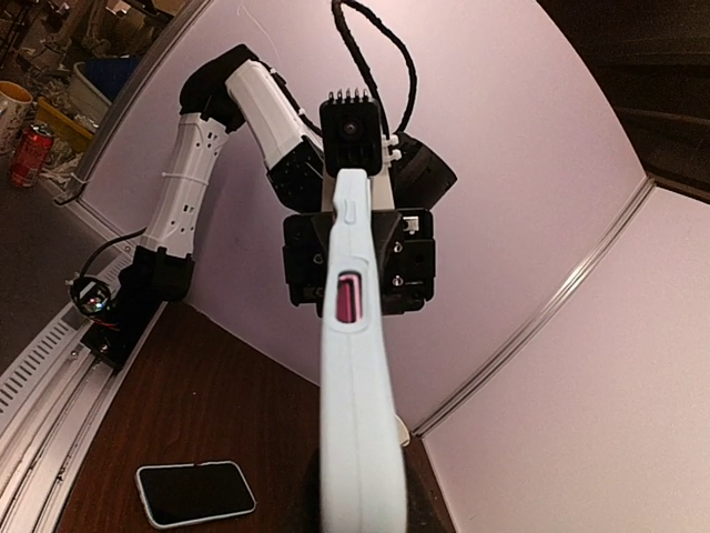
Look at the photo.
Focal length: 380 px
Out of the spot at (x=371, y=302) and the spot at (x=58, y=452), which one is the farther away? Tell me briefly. Farther: the spot at (x=58, y=452)
